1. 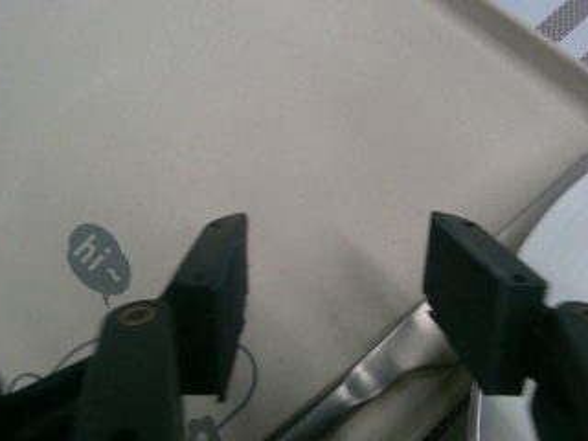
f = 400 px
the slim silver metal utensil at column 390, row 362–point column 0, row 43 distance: 213 mm
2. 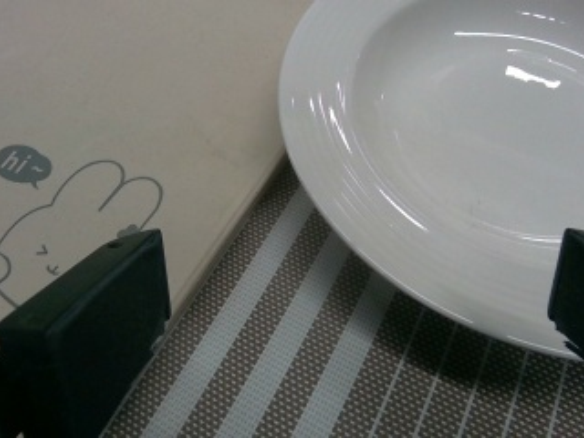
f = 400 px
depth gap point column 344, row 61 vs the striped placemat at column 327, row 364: 28 mm
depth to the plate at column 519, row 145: 170 mm
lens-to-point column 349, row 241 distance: 126 mm
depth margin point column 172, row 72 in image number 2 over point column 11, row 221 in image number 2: 34 mm
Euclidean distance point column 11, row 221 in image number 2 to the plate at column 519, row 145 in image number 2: 226 mm
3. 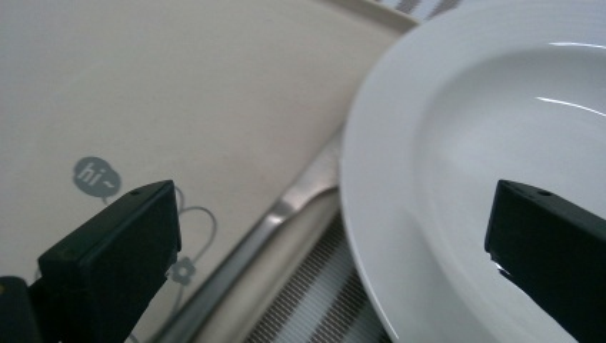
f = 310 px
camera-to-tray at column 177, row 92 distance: 183 mm
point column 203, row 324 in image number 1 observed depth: 72 mm
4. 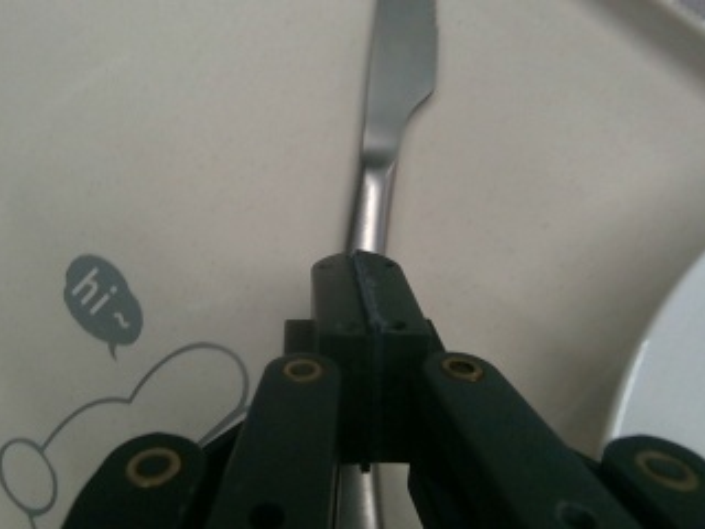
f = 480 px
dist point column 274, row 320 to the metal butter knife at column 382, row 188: 50 mm
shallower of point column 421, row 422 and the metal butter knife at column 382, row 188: point column 421, row 422
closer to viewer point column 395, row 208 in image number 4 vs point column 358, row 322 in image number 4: point column 358, row 322 in image number 4
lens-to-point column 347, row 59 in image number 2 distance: 170 mm
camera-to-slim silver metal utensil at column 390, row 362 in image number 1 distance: 129 mm
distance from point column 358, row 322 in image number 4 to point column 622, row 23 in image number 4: 141 mm
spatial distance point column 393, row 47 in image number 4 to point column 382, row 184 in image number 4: 48 mm
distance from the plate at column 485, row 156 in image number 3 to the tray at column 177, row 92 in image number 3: 171 mm
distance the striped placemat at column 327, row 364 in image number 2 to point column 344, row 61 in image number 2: 124 mm
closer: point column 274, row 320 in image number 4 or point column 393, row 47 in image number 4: point column 274, row 320 in image number 4
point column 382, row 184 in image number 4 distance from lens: 144 mm
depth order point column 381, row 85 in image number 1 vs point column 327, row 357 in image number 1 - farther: point column 381, row 85 in image number 1
